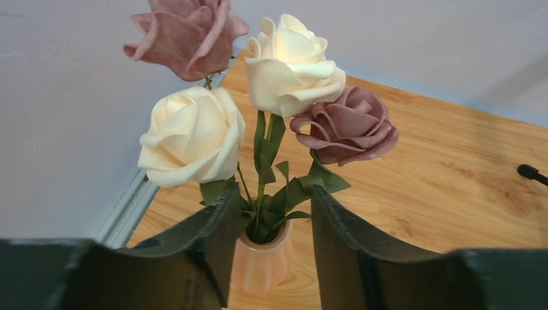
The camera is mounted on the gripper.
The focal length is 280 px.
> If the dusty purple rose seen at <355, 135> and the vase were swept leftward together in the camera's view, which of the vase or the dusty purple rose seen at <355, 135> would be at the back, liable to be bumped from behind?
the dusty purple rose
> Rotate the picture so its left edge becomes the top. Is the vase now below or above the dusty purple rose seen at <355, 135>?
above
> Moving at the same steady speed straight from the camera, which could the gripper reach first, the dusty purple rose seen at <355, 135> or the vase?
the dusty purple rose
